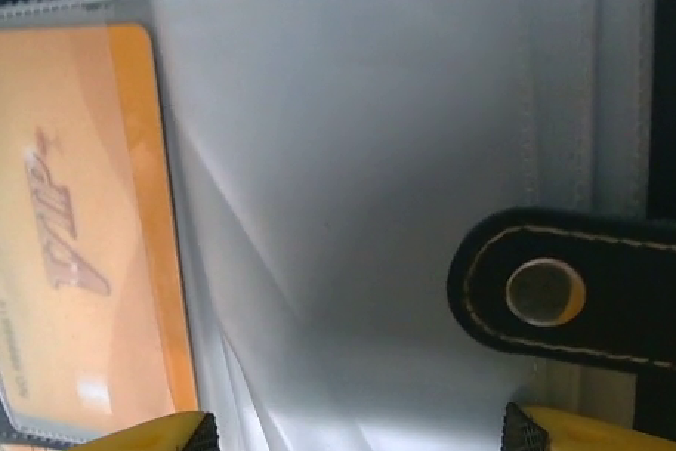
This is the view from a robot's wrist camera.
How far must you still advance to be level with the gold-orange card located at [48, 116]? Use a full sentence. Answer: Only counting the approach direction, the gold-orange card located at [48, 116] is forward of the fingertip plane by 4.0 centimetres.
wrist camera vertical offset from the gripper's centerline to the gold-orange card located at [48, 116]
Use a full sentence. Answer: In the wrist view, the vertical jog that puts the tool tip in line with the gold-orange card located at [48, 116] is 4.2 centimetres up.
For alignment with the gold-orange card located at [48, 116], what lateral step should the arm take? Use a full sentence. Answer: With respect to the gripper tips, the lateral displacement of the gold-orange card located at [48, 116] is 6.1 centimetres left.
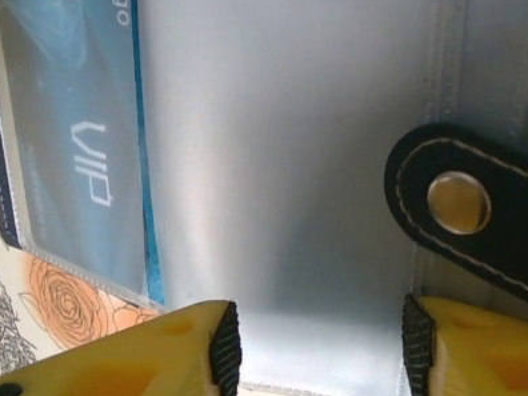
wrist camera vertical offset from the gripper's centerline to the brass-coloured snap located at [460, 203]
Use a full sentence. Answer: In the wrist view, the vertical jog that puts the tool tip in line with the brass-coloured snap located at [460, 203] is 3.2 centimetres up.
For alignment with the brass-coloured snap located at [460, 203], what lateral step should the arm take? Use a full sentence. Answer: With respect to the gripper tips, the lateral displacement of the brass-coloured snap located at [460, 203] is 1.8 centimetres right.
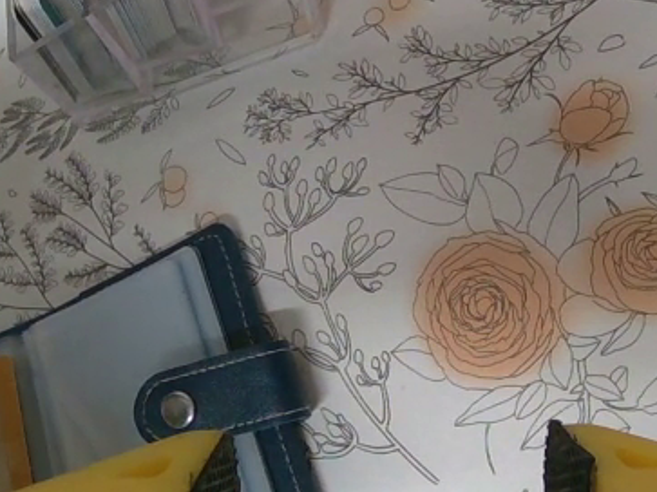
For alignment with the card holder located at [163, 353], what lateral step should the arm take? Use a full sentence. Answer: With respect to the gripper tips, the lateral displacement of the card holder located at [163, 353] is 6.6 centimetres left.
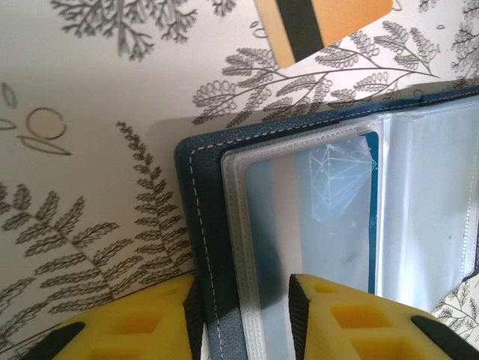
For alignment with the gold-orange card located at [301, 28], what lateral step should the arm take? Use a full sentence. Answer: With respect to the gripper tips, the lateral displacement of the gold-orange card located at [301, 28] is 1.7 centimetres right.
